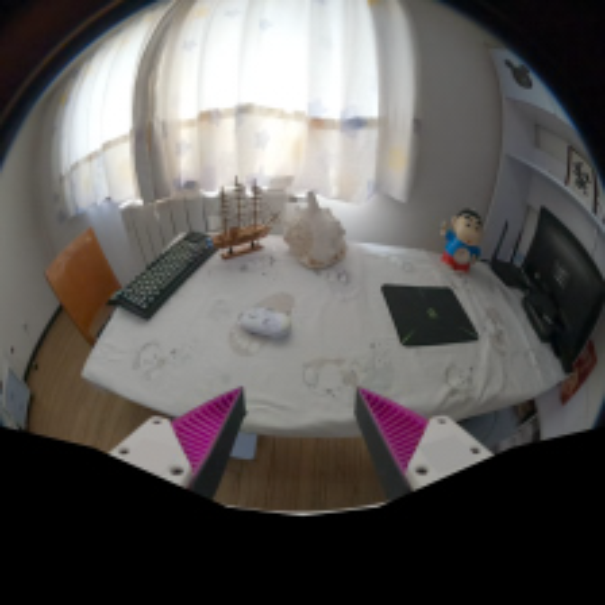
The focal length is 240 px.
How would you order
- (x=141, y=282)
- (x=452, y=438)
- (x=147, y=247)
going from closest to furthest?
(x=452, y=438), (x=141, y=282), (x=147, y=247)

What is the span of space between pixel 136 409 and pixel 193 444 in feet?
4.77

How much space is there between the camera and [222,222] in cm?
58.5

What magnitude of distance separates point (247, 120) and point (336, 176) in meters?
0.39

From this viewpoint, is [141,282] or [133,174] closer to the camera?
[141,282]

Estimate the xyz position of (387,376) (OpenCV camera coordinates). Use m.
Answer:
(0.160, 0.142, 0.412)

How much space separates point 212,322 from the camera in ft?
1.58

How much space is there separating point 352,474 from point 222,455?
1117 millimetres

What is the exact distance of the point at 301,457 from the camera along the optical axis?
941 millimetres

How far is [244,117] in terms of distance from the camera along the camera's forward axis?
24.17 inches

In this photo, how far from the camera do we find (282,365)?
421 mm

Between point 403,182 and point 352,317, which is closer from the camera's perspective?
point 352,317

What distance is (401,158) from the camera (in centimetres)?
70.0

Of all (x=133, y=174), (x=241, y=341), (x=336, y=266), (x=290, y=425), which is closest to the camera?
(x=290, y=425)

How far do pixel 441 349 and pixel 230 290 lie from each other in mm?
519

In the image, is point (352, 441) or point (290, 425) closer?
point (290, 425)

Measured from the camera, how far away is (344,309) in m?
0.54

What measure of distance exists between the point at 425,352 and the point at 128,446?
20.55 inches

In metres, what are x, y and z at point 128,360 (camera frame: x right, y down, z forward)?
(-0.361, 0.122, 0.377)

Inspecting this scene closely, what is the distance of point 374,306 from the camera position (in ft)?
1.81

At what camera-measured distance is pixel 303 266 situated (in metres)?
0.66

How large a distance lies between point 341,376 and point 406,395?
13.0 cm

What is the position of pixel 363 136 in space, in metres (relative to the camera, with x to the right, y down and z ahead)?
(0.197, -0.539, 0.613)
